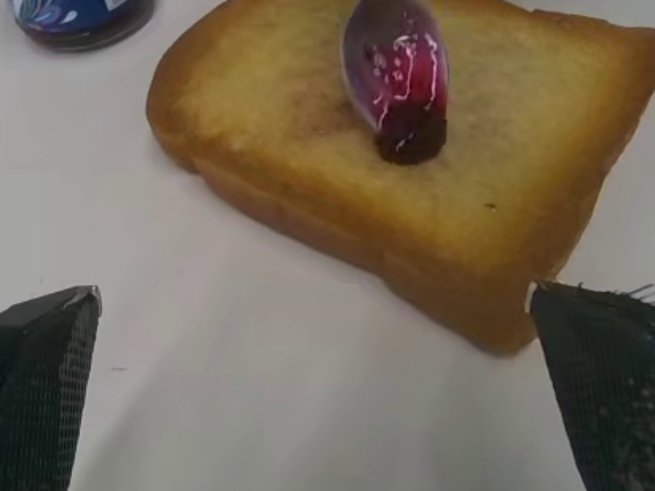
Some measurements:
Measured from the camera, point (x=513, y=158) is 6.5 inches away.
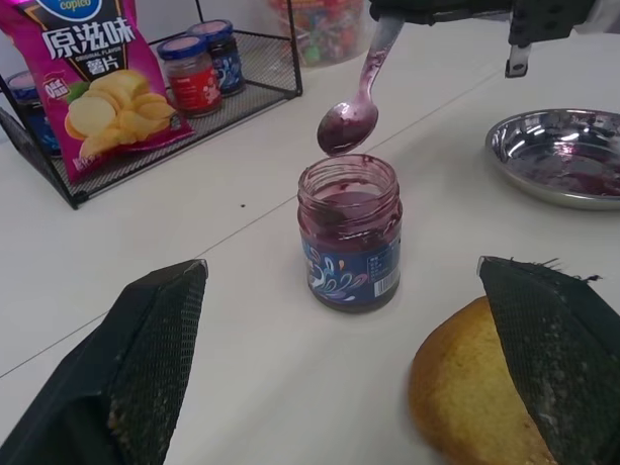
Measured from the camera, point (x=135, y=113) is 15.1 inches away.
